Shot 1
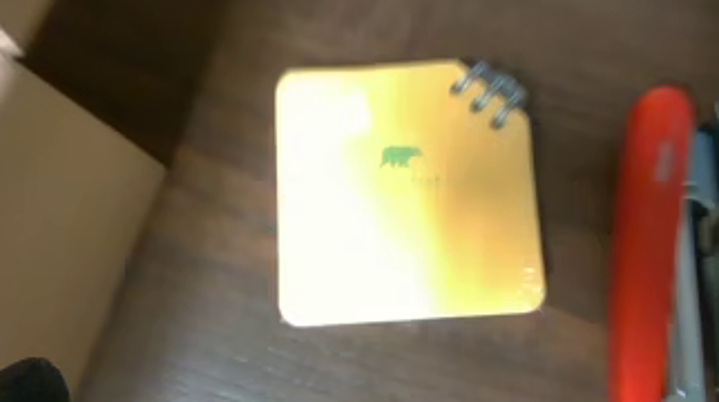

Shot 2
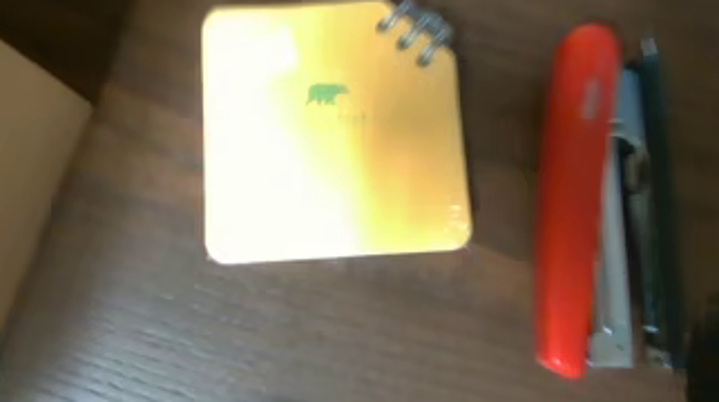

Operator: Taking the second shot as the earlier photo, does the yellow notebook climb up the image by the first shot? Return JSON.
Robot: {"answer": "no"}
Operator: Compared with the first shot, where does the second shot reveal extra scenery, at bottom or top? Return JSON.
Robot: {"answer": "bottom"}
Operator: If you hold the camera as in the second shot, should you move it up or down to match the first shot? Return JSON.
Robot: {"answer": "up"}
